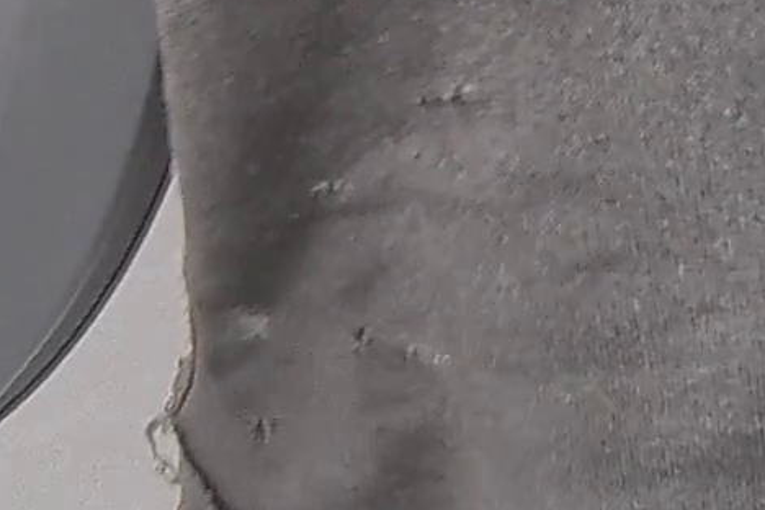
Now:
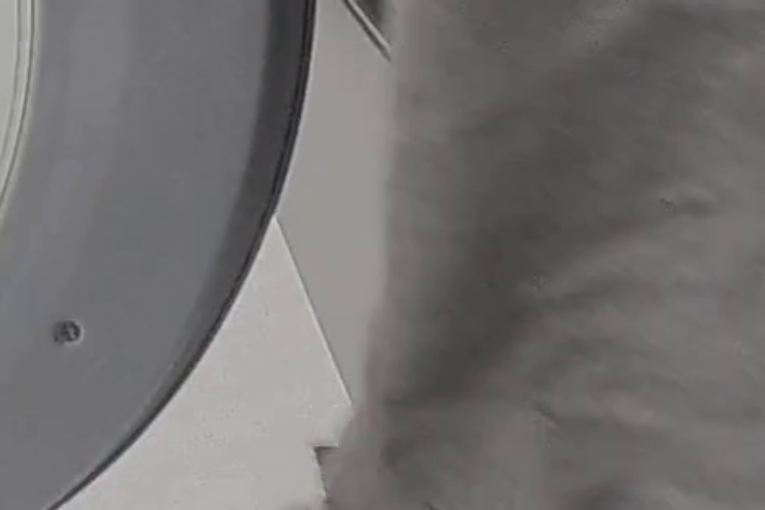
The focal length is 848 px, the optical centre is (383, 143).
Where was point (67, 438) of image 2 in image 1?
out of view
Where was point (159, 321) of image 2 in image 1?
[63, 246]
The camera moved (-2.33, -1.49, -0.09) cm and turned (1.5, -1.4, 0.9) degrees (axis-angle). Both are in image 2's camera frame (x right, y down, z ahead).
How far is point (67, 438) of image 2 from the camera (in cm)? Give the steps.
Same point in image 1: out of view, so can't triangulate
Depth ≈ 25.7 cm
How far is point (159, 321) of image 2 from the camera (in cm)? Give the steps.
Same point in image 1: (63, 246)
Lens distortion: too large to triangulate
Depth ≈ 25.7 cm
